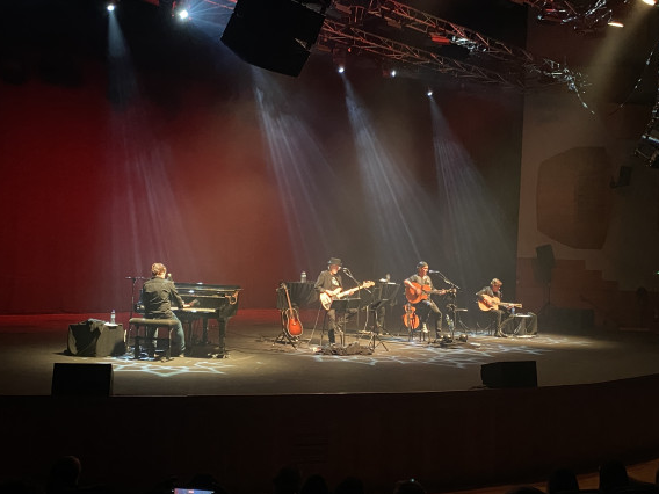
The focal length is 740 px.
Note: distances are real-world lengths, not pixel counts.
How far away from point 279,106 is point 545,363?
7.97 metres

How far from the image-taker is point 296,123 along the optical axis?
15.4 metres

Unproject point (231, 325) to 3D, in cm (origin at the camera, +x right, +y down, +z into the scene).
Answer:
(-175, 139, 1314)

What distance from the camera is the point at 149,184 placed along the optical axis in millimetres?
13380

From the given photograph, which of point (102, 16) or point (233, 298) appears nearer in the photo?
point (233, 298)

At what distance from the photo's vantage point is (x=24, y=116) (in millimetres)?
11935

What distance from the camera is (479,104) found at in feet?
58.6

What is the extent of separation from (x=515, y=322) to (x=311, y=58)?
21.6 feet

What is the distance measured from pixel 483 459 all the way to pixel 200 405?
256 cm

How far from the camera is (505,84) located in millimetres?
16118

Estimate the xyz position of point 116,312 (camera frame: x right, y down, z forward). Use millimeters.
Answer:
(-3734, 1149, 12872)

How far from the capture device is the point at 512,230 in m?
18.0

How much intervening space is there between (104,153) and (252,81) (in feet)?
11.5

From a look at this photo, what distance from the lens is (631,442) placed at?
7.66 m

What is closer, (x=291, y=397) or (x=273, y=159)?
(x=291, y=397)

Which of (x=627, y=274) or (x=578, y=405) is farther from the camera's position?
(x=627, y=274)

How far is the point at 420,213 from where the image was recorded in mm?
17411

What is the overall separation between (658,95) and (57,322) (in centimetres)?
939

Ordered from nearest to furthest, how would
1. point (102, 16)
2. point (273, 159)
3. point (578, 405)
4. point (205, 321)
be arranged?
1. point (578, 405)
2. point (205, 321)
3. point (102, 16)
4. point (273, 159)

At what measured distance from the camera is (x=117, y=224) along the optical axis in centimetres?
1301

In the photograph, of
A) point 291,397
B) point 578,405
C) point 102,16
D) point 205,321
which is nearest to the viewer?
point 291,397

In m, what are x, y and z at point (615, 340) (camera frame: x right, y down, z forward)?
(4.97, 1.63, 13.23)

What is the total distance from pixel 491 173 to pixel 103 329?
38.2 feet
